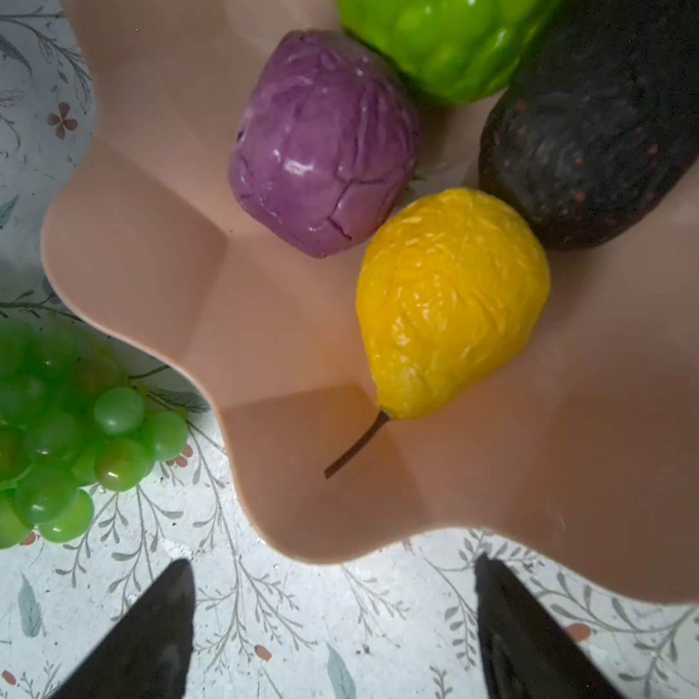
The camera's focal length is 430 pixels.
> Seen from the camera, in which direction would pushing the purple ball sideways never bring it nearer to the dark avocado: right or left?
Left
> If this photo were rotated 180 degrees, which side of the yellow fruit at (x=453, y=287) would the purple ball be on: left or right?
Right
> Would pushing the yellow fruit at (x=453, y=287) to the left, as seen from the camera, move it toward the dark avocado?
No
